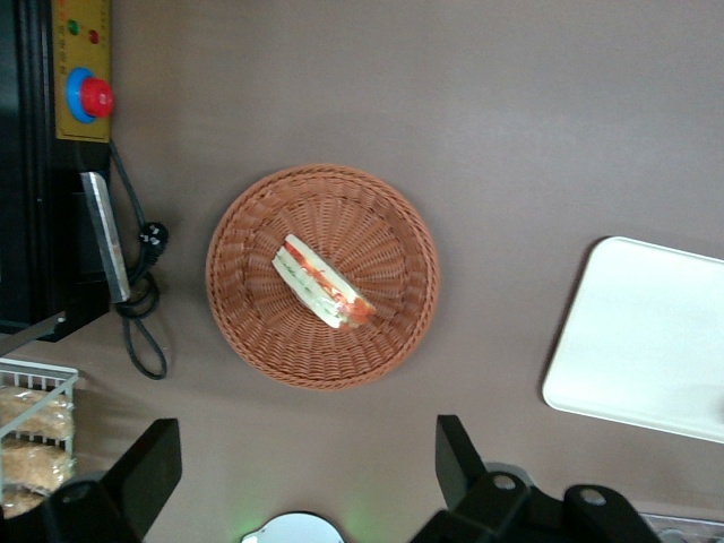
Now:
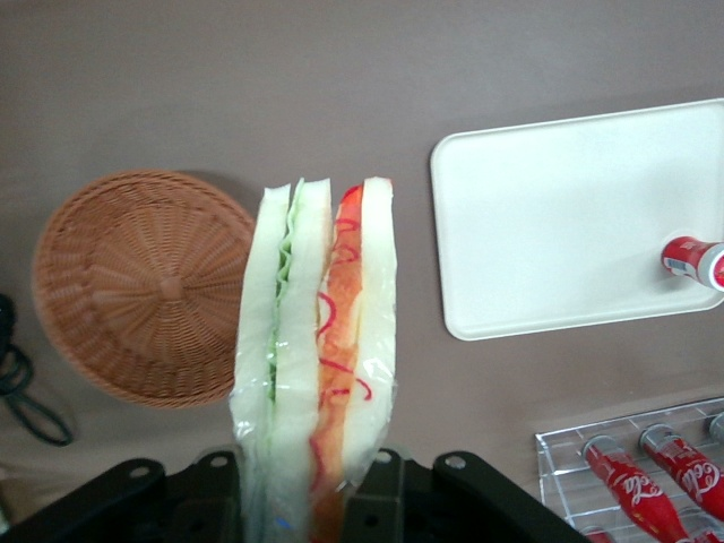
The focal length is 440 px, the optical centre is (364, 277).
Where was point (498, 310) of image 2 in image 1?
[587, 391]
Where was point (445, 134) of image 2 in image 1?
[611, 232]
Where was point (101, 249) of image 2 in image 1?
[276, 220]
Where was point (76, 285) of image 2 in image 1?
[241, 244]
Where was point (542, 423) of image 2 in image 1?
hidden
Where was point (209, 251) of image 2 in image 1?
[373, 257]
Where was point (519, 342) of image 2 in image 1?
[592, 423]
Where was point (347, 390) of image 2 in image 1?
moved
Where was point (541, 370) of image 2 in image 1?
[599, 452]
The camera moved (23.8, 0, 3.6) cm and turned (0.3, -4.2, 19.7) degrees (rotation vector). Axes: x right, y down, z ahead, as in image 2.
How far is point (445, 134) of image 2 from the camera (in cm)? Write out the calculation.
In image 1: (611, 232)
Lens distortion: small
Corrected for the turn = (611, 232) rotated by (-0.3, 4.2, -19.7) degrees = (623, 143)
Shift in x = 623 − 445 = 178 px
Pixels from centre = 623 − 364 = 259 px
Depth = (focal length × move right − pixels from centre × move ahead) / shift = (440 × 23.8 − 259 × 3.6) / 178 = (10472 − 932.4) / 178 = 9539.6 / 178 = 53.6 cm
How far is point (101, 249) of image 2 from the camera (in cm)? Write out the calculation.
In image 1: (276, 220)
Lens distortion: small
Corrected for the turn = (276, 220) rotated by (-0.3, 4.2, -19.7) degrees = (295, 250)
Shift in x = 295 − 101 = 194 px
Pixels from centre = 295 − 364 = -69 px
Depth = (focal length × move right − pixels from centre × move ahead) / shift = (440 × 23.8 − (-69) × 3.6) / 194 = (10472 − (-248.4)) / 194 = 10720.4 / 194 = 55.3 cm
